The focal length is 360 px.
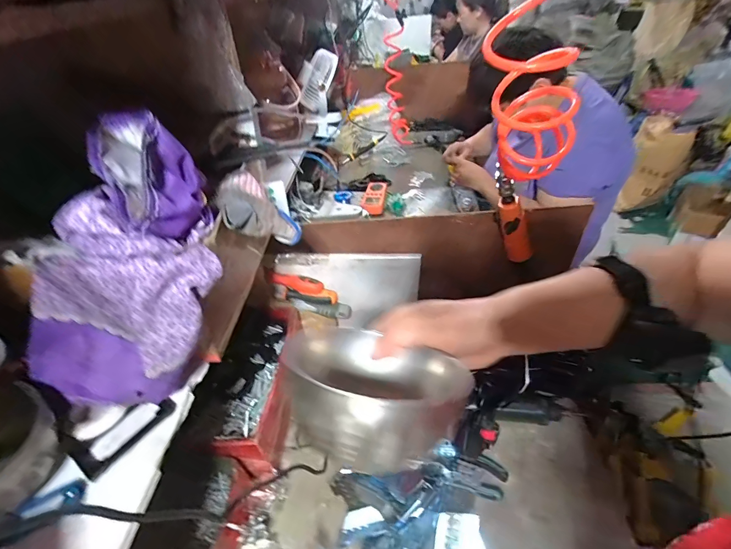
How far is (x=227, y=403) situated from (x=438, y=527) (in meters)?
0.359

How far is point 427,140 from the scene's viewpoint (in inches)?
54.92

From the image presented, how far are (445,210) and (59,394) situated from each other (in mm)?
963

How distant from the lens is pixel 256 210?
15.00 inches

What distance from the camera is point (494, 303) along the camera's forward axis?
276 mm

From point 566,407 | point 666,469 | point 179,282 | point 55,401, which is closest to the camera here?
point 179,282

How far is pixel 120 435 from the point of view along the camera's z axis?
31.7cm

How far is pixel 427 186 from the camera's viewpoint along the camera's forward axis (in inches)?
47.92

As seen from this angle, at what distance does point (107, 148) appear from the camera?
12.03 inches

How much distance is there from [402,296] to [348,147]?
1006 millimetres

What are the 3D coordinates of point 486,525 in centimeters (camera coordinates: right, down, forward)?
(16.4, 33.7, 48.1)

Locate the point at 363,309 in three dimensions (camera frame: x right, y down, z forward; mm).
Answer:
(-5, 68, 697)

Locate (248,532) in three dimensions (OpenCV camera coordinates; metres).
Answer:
(-0.152, 0.335, 0.465)

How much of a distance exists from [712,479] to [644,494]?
19.1 cm

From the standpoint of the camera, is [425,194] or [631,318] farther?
[425,194]

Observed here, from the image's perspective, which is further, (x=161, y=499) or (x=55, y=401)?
(x=161, y=499)

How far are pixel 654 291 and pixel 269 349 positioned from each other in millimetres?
560

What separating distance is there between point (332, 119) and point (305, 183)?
26.8 cm

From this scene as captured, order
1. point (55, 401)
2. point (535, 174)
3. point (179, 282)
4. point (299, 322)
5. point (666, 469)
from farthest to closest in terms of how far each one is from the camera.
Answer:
1. point (666, 469)
2. point (299, 322)
3. point (535, 174)
4. point (55, 401)
5. point (179, 282)

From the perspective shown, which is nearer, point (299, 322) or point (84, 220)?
point (84, 220)

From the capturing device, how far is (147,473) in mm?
294

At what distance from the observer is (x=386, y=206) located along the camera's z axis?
1104mm

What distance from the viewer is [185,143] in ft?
1.448
